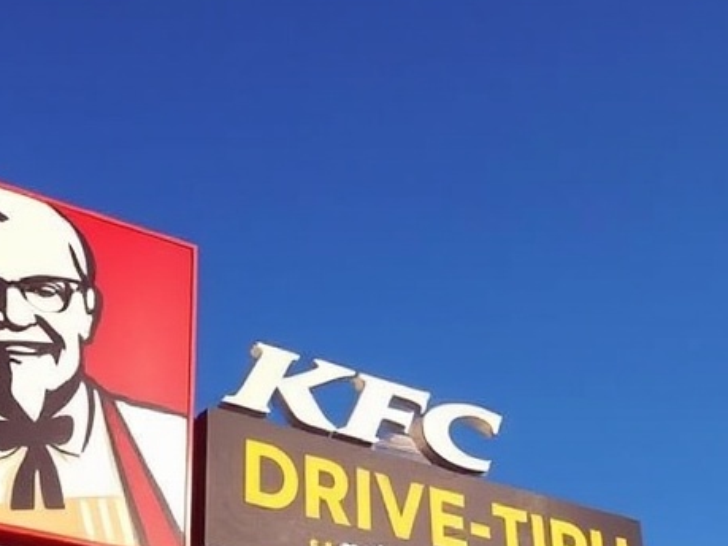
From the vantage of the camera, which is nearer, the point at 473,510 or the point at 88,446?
the point at 88,446

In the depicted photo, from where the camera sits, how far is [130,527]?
1662 cm

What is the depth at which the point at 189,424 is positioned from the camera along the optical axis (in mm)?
17905

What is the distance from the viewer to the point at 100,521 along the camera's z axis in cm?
1641

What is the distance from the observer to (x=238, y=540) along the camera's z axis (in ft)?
59.0

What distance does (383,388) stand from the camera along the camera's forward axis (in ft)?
68.3

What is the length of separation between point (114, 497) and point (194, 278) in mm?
3557

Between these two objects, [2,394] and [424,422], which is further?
[424,422]

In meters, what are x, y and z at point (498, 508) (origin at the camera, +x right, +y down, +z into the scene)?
(2.03, 3.54, 21.10)

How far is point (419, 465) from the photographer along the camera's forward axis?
20.6 m

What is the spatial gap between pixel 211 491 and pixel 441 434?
179 inches

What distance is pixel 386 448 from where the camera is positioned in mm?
20704

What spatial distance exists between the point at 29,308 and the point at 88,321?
79 cm

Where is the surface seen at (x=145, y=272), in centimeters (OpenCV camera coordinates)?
(-290, -1, 1861)

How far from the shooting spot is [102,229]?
18.5 metres

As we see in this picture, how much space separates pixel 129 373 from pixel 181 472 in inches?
55.8

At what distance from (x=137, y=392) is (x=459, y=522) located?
554cm

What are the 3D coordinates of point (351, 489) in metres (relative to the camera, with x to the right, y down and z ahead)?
(-0.18, 3.02, 19.57)

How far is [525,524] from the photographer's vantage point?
21278 millimetres

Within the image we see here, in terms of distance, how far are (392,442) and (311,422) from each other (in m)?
1.62
